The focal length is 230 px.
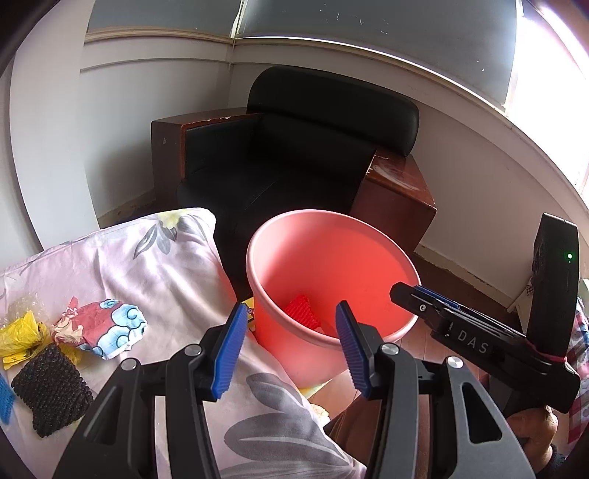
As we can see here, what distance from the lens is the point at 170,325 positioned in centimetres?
19.6

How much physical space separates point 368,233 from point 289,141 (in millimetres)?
720

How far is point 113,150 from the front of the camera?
74.4 centimetres

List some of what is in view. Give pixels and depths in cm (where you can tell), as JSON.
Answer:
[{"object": "pink bucket", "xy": [280, 236], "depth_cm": 32.1}, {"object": "yellow wrapper", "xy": [18, 339]}, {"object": "red foam net", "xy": [302, 311]}, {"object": "black armchair", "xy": [295, 155], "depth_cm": 90.6}, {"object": "blue scrap", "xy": [6, 396]}, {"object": "black foam net", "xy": [52, 391]}]

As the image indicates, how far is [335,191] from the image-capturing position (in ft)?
2.648

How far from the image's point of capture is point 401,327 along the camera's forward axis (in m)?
0.224

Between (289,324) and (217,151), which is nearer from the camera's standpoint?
(289,324)

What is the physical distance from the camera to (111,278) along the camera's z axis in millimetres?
209

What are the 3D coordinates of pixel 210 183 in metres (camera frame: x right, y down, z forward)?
(-0.263, -0.214, 0.671)

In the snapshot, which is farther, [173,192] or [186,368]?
[173,192]

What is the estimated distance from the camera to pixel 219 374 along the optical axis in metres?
0.068

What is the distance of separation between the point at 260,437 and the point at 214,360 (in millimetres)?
128

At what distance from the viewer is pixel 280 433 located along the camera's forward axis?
0.455 feet

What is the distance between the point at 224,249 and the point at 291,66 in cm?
104.0

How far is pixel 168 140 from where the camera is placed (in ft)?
1.955

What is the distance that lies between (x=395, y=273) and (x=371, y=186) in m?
0.217

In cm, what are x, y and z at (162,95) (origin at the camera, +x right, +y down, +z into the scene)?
(-66.5, -78.8, 81.0)

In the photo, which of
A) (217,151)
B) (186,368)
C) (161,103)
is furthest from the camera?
(161,103)
